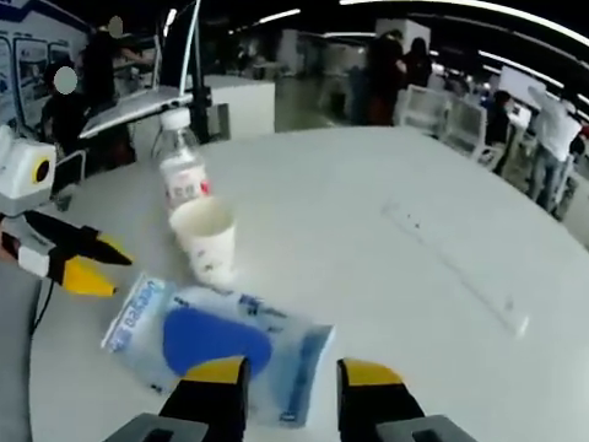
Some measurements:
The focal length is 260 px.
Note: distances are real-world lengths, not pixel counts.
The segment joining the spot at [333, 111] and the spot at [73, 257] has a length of 178.8 inches.
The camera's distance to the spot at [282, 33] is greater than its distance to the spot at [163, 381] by 141.3 inches.
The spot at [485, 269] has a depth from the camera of 12.6 inches.
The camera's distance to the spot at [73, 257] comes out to 6.5 inches.
